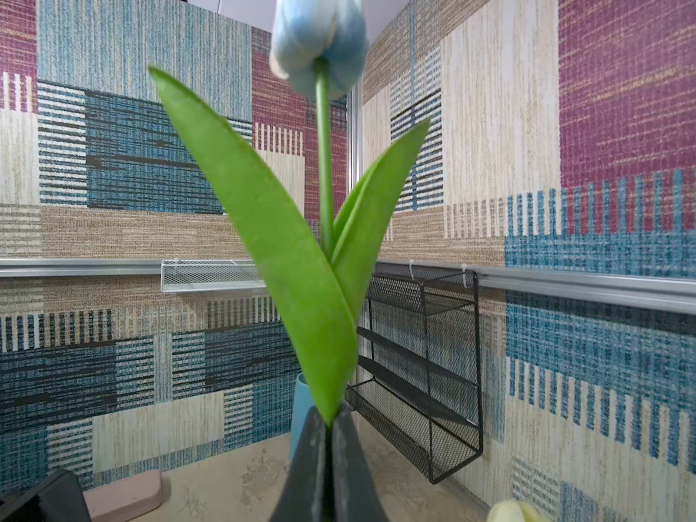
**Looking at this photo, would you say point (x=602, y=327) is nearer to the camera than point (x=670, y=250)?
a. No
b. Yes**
a

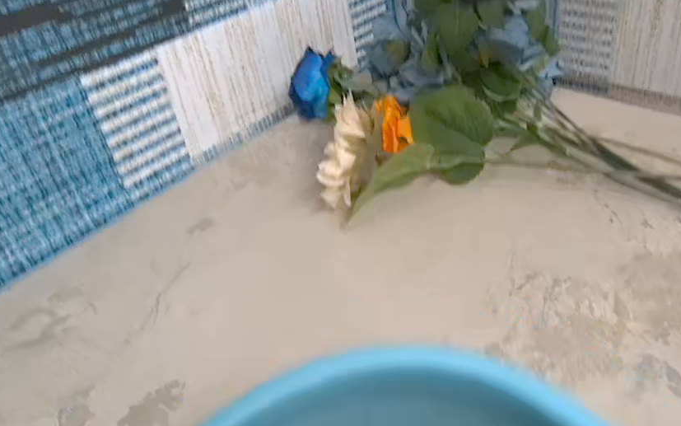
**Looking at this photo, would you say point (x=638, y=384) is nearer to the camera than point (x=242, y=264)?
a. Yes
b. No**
a

